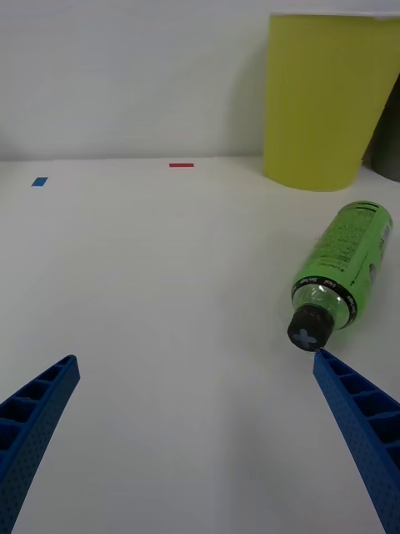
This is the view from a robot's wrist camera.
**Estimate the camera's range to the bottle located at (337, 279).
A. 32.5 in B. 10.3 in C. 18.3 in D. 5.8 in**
B. 10.3 in

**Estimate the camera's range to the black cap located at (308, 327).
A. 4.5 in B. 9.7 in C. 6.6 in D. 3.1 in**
B. 9.7 in

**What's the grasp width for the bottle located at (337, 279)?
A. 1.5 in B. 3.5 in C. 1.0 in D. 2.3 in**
D. 2.3 in

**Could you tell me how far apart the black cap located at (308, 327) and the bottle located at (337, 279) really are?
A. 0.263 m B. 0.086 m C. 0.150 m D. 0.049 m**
D. 0.049 m

